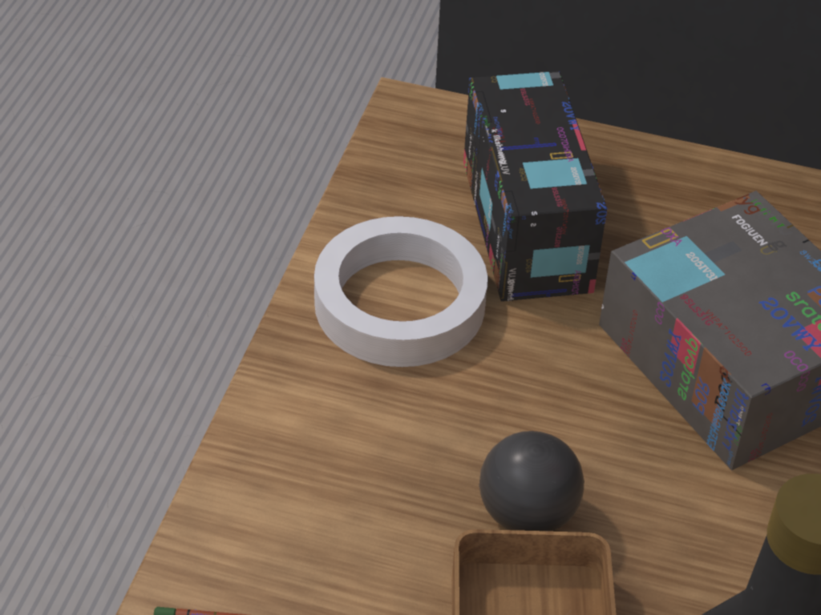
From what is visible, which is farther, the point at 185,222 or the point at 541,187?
the point at 185,222

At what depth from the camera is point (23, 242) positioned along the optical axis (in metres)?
2.17

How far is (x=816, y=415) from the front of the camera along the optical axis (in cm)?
97.4

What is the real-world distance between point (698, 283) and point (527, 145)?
143mm

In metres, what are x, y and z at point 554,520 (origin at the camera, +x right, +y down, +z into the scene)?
(0.076, 0.113, 0.897)

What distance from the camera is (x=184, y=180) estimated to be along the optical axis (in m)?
2.26

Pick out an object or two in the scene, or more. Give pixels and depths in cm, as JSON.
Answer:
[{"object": "box", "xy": [533, 186], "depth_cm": 101.5}]

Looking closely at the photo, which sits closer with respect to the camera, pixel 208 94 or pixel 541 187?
pixel 541 187

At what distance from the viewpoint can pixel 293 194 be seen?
2247 mm

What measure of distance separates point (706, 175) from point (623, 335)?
0.578 feet

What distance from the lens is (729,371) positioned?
36.58 inches

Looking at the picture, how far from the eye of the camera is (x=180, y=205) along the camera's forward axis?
2.23 metres

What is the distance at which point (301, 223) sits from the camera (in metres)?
2.21

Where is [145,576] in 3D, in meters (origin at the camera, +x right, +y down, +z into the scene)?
(-0.141, 0.143, 0.901)

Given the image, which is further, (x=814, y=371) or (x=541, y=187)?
(x=541, y=187)

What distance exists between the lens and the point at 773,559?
0.58 metres

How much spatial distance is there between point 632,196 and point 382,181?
166 mm

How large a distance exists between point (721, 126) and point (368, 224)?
456 millimetres
